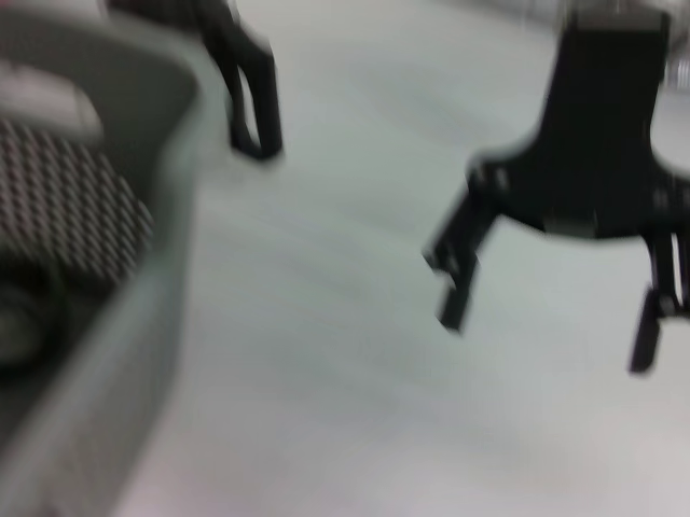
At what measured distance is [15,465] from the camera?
0.17 m

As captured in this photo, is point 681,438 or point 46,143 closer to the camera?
point 46,143

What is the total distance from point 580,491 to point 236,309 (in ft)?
0.74

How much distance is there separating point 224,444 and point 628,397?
254 millimetres

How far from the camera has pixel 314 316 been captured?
419 millimetres

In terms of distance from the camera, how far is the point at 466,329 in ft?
1.43

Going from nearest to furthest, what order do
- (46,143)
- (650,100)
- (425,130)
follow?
(650,100) < (46,143) < (425,130)

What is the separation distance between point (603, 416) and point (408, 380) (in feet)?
0.40

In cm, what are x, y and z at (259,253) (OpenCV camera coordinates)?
(-5.4, -0.6, 44.7)

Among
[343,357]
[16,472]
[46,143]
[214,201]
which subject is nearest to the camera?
[16,472]

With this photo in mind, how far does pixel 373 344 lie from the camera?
41.3 cm

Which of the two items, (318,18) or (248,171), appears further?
(318,18)

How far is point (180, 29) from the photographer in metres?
0.42

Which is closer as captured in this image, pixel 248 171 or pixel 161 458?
pixel 161 458

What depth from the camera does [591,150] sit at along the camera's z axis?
240 mm

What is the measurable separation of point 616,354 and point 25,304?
1.212ft

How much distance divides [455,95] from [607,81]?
38.8 centimetres

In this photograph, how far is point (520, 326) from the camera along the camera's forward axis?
44.4cm

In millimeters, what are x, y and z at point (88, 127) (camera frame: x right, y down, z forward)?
(-114, -62, 303)

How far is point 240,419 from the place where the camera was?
1.185 feet

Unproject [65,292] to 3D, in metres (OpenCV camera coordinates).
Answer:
(-0.158, 0.017, 0.385)

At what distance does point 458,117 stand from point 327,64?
5.29 inches

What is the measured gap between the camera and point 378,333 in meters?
0.42
